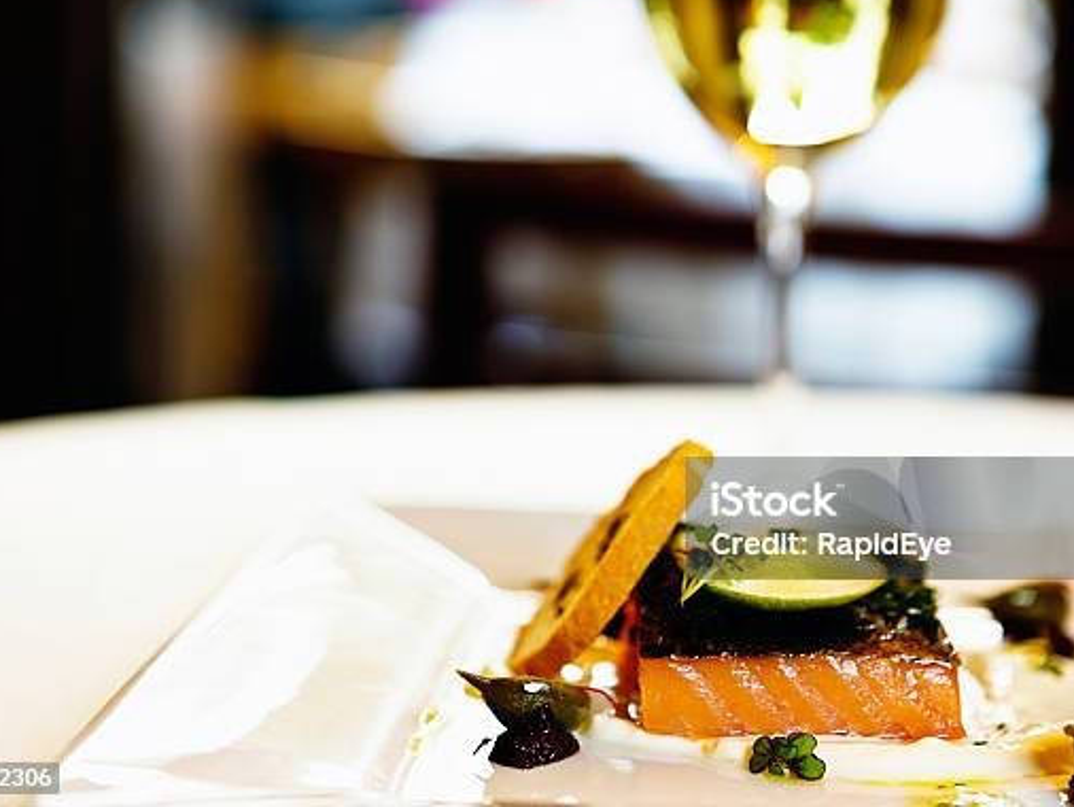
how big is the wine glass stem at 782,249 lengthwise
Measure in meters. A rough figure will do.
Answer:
approximately 0.07 m
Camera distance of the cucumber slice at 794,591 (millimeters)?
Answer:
approximately 567 mm
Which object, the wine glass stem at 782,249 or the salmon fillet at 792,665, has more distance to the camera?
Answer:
the wine glass stem
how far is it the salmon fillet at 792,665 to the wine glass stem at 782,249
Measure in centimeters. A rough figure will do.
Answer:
approximately 25 cm
